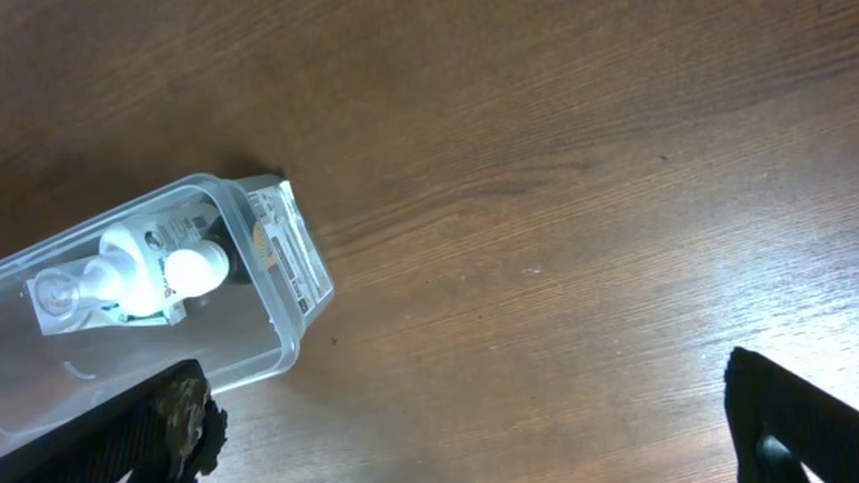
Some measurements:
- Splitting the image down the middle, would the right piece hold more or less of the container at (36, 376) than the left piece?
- less
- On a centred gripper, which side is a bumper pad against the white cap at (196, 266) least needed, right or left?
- right
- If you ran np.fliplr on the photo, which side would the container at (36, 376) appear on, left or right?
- right
